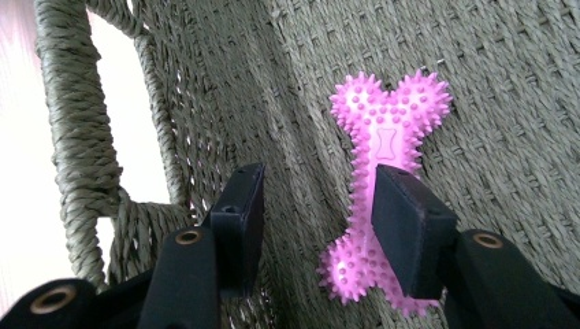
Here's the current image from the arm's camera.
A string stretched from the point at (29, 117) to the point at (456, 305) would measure 0.331 metres.
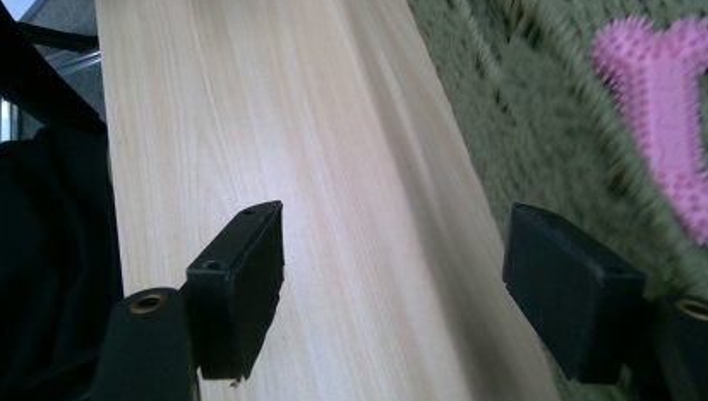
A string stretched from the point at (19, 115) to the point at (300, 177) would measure 1.423 metres.
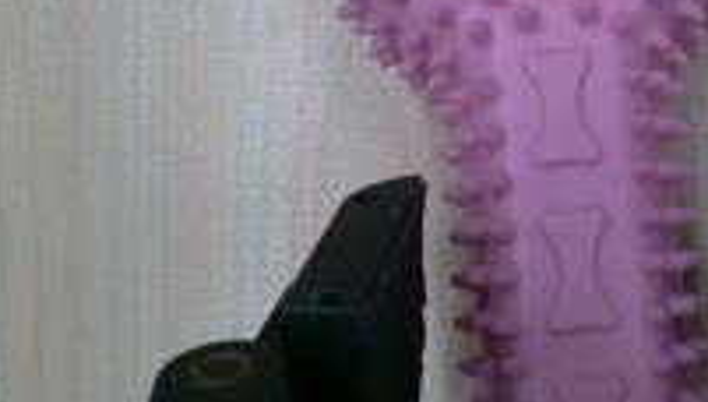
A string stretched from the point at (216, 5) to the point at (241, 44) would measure 0.008 metres.
